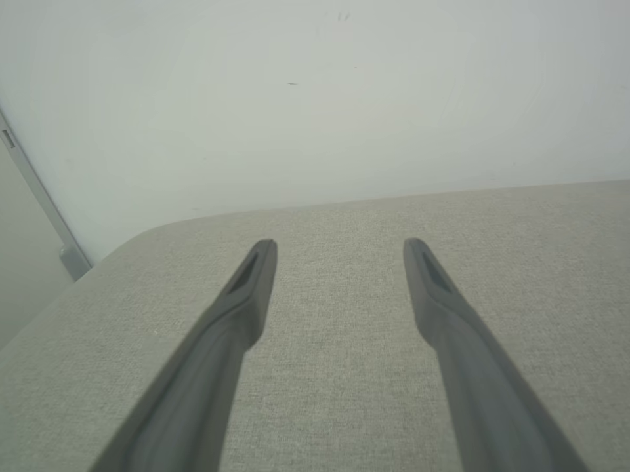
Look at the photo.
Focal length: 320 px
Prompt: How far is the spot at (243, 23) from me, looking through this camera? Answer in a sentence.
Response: The z-distance from the camera to the spot at (243, 23) is 0.541m.

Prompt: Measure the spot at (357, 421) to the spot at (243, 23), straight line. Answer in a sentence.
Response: The 3D distance between the spot at (357, 421) and the spot at (243, 23) comes to 0.607m.

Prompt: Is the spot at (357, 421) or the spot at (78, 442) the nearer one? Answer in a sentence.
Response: Of the spot at (357, 421) and the spot at (78, 442), the lower depth value goes to the spot at (357, 421).

